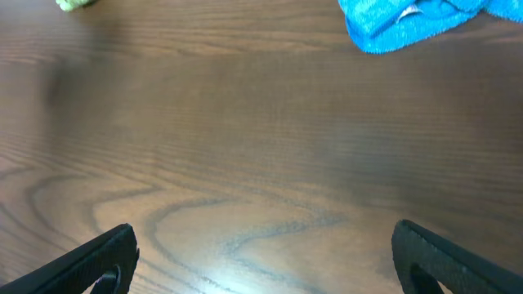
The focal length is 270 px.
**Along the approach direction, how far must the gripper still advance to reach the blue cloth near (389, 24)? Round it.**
21 cm forward.

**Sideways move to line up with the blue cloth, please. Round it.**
For the blue cloth: 13 cm to the right.

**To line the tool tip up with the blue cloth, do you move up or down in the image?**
Up, toward the blue cloth.

